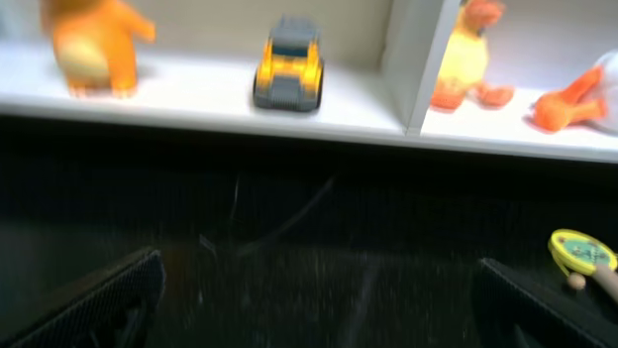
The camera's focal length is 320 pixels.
Q: When you look at this picture and think about how far things are from the camera, which would you say is nearer, the rattle drum at (x=582, y=257) or the spot at (x=238, y=44)?
A: The rattle drum at (x=582, y=257) is nearer.
Q: Can you tell if the truck at (x=289, y=74) is closer to the camera than the spot at (x=615, y=230)? (yes/no)
A: Yes.
Q: Determine whether the spot at (x=261, y=26) or the spot at (x=428, y=18) is closer to the camera.
A: Closer: the spot at (x=428, y=18)
Q: In this picture, how far from the camera is the spot at (x=198, y=226)? Use cm. No need to be exact.
A: 31 centimeters, roughly.
Q: what is distance of the spot at (x=464, y=205) to the camera
Use cm. No need to be exact.
A: Depth: 37 centimeters.
